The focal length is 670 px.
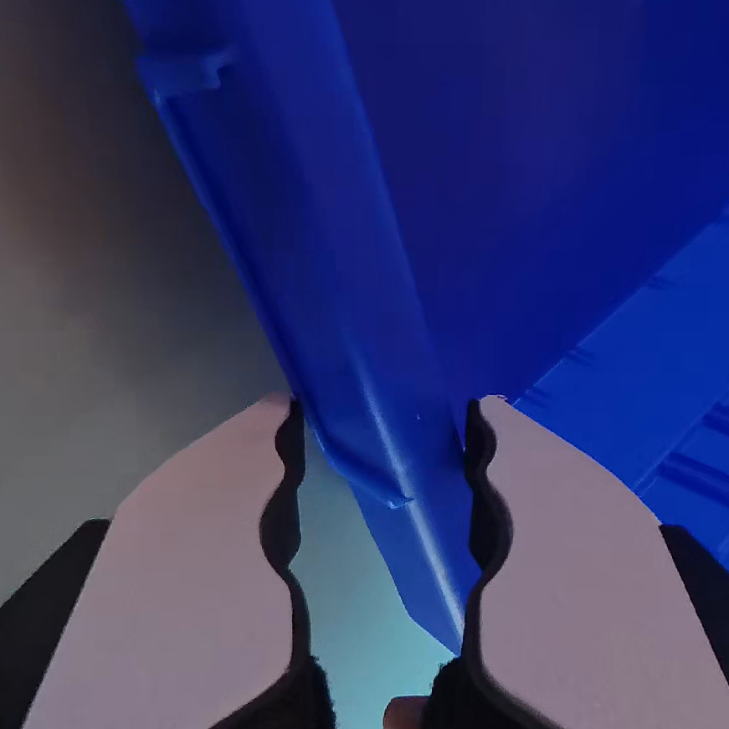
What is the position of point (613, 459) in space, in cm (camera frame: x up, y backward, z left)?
(-2.8, -18.4, -7.0)

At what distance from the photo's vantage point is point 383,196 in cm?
10.1

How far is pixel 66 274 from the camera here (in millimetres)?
124

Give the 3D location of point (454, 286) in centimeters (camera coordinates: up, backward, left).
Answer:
(1.9, -18.4, -2.4)

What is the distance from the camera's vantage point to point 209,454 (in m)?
0.107

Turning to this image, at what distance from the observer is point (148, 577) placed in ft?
0.270

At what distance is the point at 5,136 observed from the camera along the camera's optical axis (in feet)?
0.372

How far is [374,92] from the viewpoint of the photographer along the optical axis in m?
0.154

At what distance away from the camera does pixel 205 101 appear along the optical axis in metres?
0.091

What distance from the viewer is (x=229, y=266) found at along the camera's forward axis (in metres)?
0.144

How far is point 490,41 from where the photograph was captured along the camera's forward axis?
0.171m
